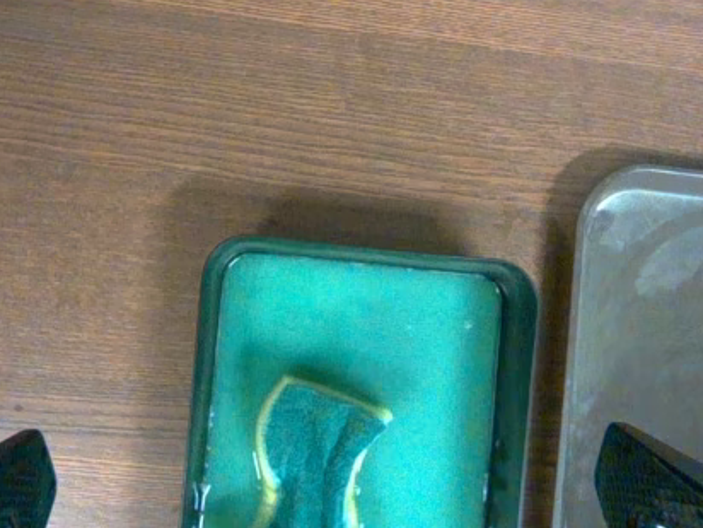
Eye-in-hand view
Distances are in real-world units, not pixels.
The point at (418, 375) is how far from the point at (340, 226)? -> 10.5 cm.
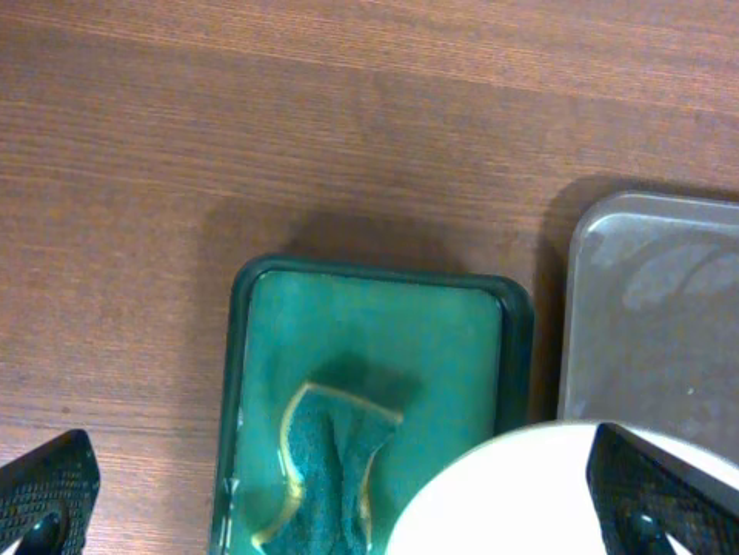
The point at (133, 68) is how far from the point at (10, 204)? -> 12.5 cm.
